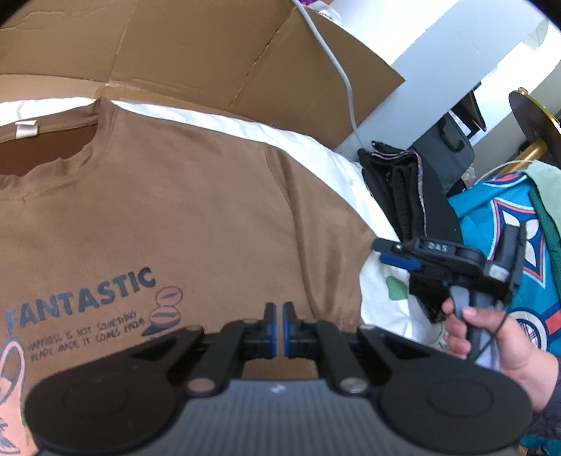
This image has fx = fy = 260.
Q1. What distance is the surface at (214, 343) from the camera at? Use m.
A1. 0.082 m, roughly.

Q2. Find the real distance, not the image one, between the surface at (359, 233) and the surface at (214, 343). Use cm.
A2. roughly 27.8 cm

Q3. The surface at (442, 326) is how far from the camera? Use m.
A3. The surface at (442, 326) sits about 0.344 m away.

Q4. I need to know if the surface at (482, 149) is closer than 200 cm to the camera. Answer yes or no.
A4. Yes.

